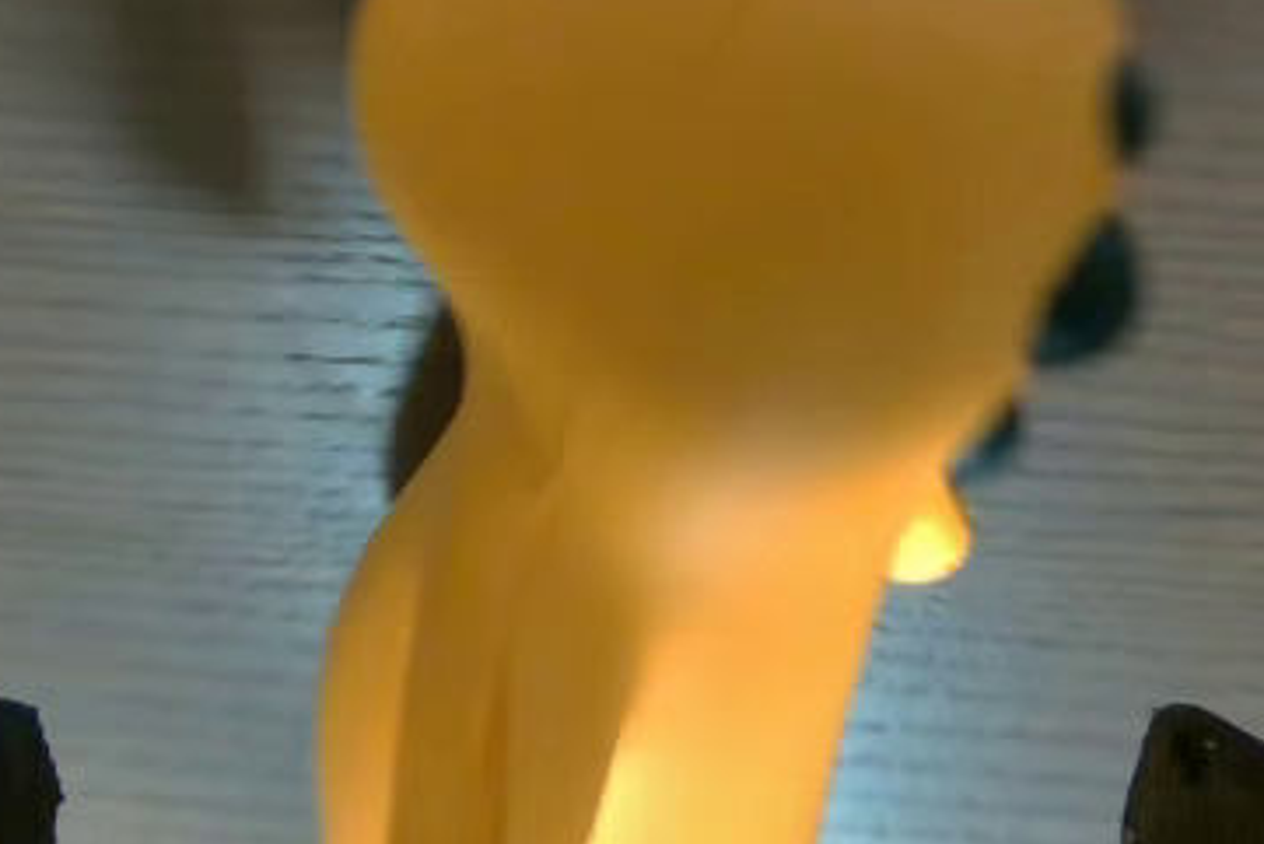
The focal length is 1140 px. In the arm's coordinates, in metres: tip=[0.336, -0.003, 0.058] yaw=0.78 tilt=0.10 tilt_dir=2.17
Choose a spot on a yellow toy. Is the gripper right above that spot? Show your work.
Yellow toy: at (740, 33)
Spot straight below the gripper: (564, 761)
Error right in the image ~ 0.013 m
Error up in the image ~ 0.059 m
Image right, in the arm's axes = (cos(yaw), sin(yaw)) = (cos(0.78), sin(0.78)) = (0.711, 0.703)
Image up, in the arm's axes = (-sin(yaw), cos(yaw)) = (-0.703, 0.711)
Move = error right * image right + error up * image up = 0.013 * (0.711, 0.703) + 0.059 * (-0.703, 0.711) = (-0.032, 0.051) m
Target = tip + move = (0.336, -0.003) + (-0.032, 0.051) = (0.304, 0.048) m
Length of the move = sqrt((-0.032)**2 + 0.051**2) = 0.060 m
Lined up (within 0.02 m)? 0.060 >= 0.02, so no
